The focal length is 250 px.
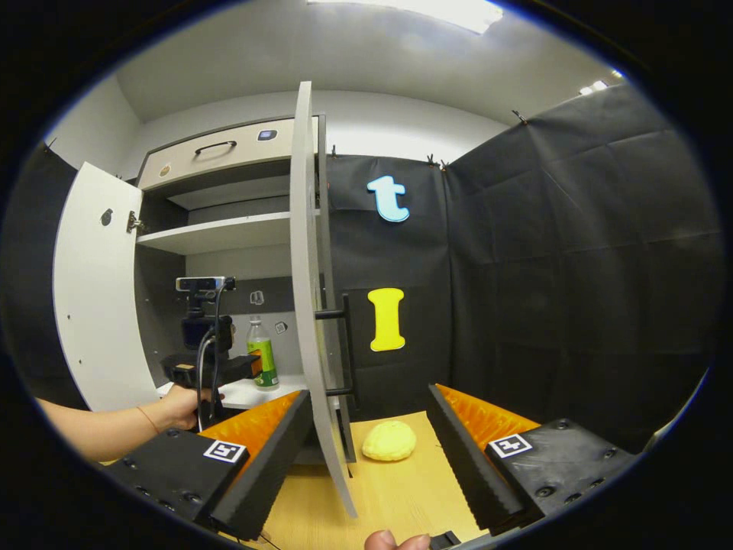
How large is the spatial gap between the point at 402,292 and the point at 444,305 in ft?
0.789

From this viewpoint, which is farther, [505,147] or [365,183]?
[365,183]

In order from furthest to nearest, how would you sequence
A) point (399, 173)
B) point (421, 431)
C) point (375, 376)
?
point (399, 173)
point (375, 376)
point (421, 431)

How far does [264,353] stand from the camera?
0.558 metres

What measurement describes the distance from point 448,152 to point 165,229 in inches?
64.54

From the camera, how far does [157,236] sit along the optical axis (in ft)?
1.356

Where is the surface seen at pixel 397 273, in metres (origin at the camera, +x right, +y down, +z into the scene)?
(0.144, -0.010, 1.132)

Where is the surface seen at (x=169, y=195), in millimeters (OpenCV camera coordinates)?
(-552, -260, 484)

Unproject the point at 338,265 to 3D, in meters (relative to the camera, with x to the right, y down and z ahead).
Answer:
(-0.122, -0.048, 1.064)

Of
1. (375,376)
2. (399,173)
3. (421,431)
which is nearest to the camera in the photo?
(421,431)

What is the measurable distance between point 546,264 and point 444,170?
2.812 ft

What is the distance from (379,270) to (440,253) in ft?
1.115

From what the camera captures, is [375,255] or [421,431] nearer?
[421,431]

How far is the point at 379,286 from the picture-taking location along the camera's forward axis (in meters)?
1.105

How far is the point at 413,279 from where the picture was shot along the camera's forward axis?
114.5cm

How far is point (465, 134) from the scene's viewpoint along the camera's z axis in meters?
1.534

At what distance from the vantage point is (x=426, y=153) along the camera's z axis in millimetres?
1328

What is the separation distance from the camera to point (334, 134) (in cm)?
121.3

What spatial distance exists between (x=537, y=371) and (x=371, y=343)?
73.1 centimetres

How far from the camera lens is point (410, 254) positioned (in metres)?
1.156

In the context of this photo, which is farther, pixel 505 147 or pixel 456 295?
pixel 456 295

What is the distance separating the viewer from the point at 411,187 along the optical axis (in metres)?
1.209

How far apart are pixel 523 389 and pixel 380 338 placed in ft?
2.254
